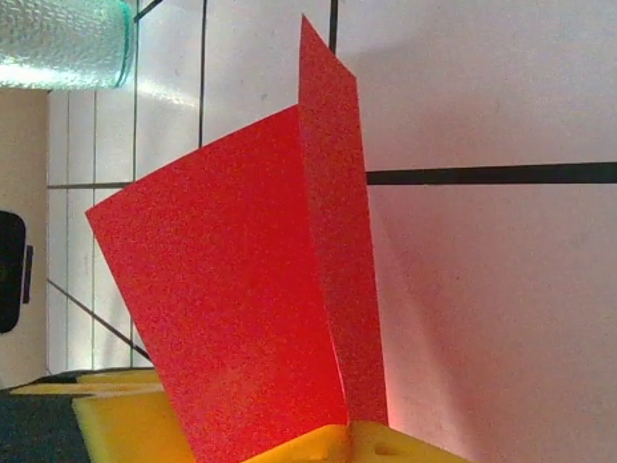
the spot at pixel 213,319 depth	11.2 cm.
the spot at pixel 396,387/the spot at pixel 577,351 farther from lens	The spot at pixel 396,387.
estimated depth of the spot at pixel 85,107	43.7 cm.
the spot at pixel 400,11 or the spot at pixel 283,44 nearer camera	The spot at pixel 400,11.
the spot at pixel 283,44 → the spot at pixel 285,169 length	9.8 cm.
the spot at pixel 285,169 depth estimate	10.8 cm.
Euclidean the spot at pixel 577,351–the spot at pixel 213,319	7.4 cm.
